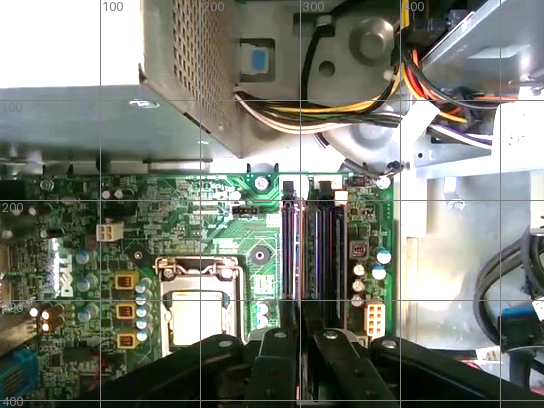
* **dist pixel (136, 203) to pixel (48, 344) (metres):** 0.11
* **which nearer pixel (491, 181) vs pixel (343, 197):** pixel (343, 197)
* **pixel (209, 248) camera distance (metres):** 0.21
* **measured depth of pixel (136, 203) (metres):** 0.21
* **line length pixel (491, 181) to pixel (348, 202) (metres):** 0.10
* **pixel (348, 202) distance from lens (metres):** 0.20
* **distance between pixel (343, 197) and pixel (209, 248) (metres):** 0.09
